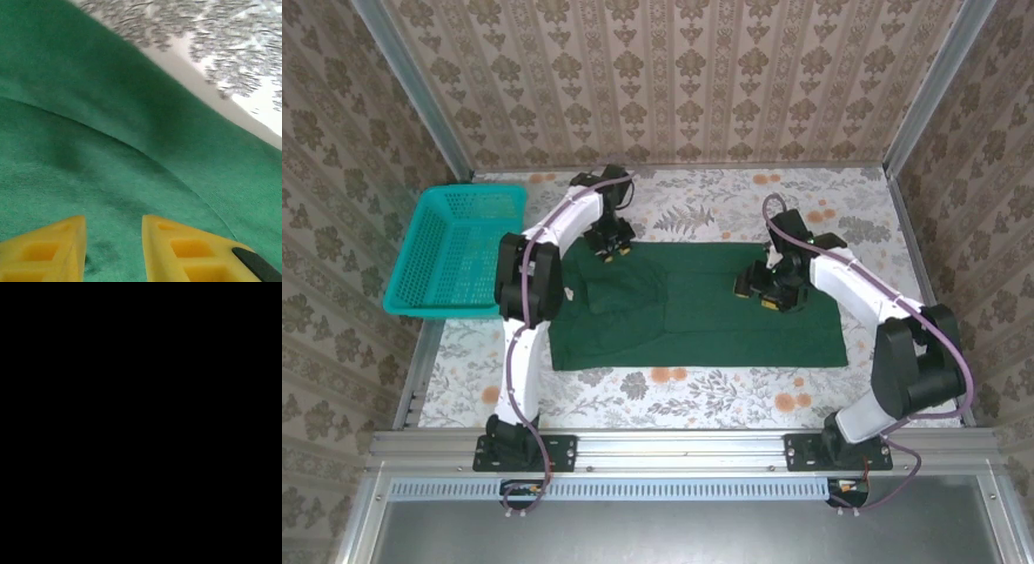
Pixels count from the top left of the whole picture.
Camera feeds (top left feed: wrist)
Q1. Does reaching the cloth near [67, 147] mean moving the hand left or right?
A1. left

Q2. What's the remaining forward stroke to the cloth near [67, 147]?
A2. around 0.023 m

